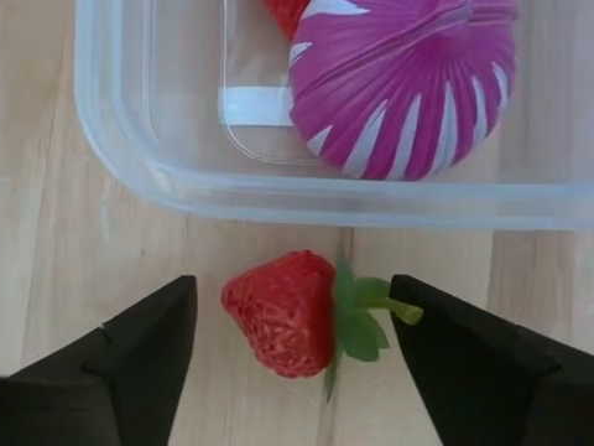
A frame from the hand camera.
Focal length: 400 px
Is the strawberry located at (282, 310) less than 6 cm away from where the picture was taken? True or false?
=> false
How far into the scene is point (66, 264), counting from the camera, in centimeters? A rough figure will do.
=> 12 cm
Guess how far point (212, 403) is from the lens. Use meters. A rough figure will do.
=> 0.12 m
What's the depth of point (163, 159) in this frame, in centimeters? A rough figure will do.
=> 12 cm
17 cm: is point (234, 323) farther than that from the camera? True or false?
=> false
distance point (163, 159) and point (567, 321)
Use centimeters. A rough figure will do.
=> 13 cm
